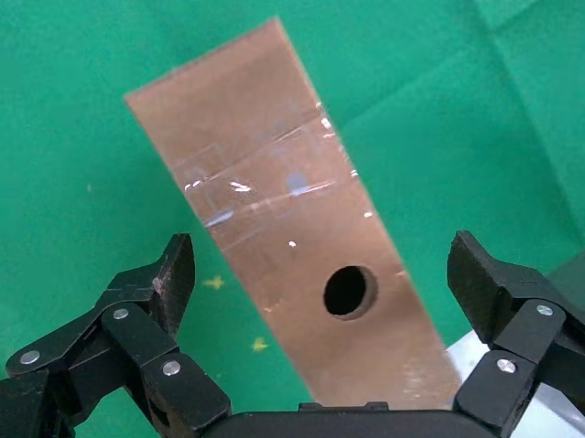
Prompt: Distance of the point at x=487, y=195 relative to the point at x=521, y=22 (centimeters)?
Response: roughly 17.0 centimeters

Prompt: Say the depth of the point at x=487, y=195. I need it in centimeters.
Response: roughly 41.1 centimeters

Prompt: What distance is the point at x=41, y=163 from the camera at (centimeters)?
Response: roughly 31.0 centimeters

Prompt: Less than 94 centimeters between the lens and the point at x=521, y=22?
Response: yes

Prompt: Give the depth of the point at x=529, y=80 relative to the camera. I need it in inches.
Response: roughly 15.7 inches

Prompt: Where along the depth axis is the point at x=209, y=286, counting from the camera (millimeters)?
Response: roughly 363 millimeters

